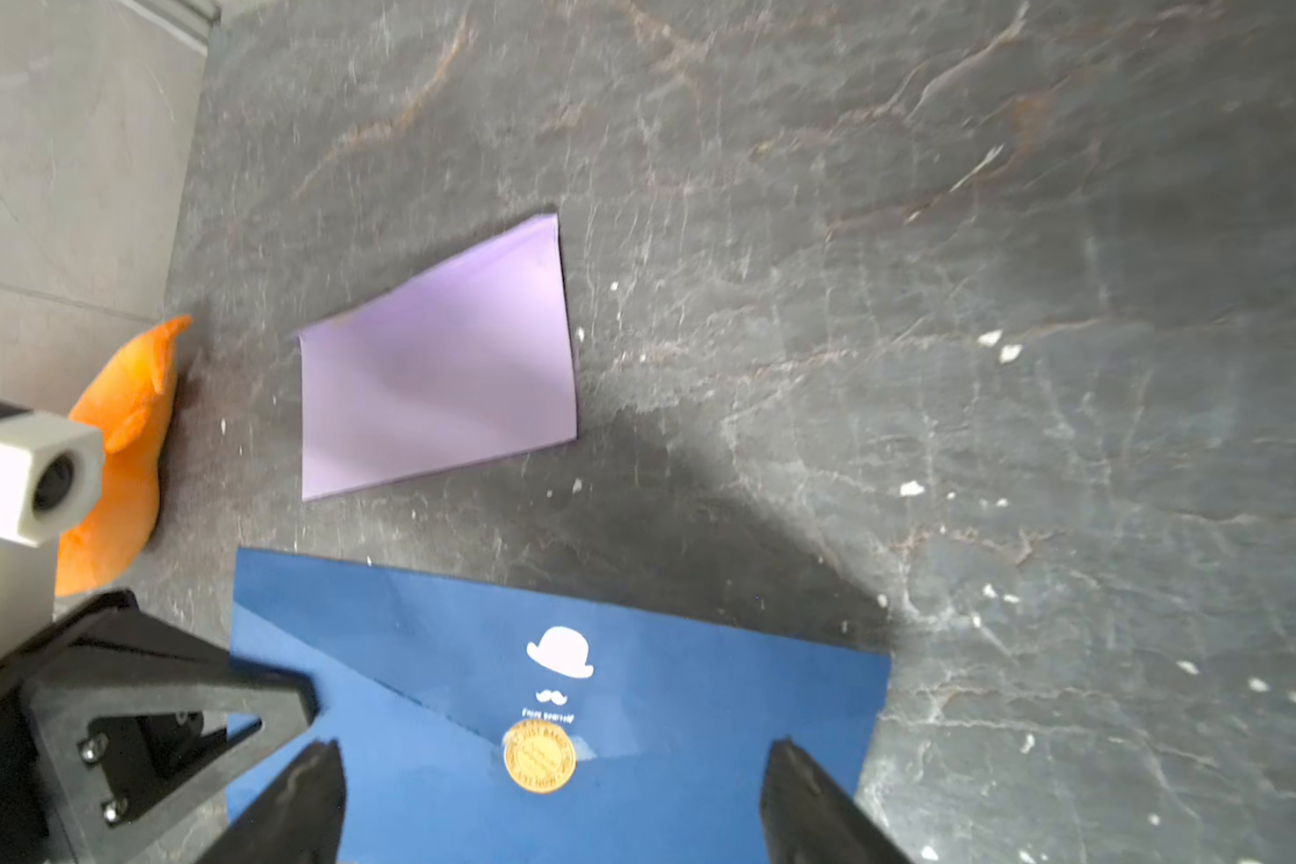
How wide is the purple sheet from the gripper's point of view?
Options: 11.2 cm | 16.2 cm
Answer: 11.2 cm
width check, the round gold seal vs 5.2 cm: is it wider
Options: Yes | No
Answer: No
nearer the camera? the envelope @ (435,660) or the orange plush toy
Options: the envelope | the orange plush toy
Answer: the envelope
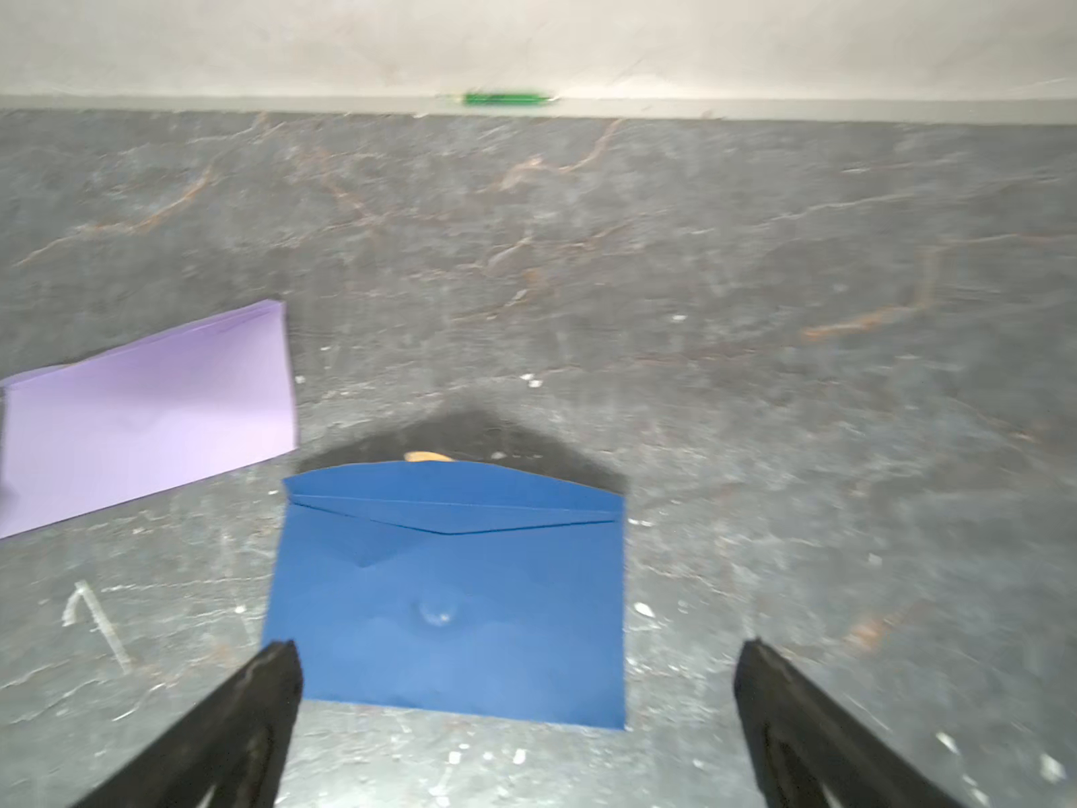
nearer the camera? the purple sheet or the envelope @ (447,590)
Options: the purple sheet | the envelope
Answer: the envelope
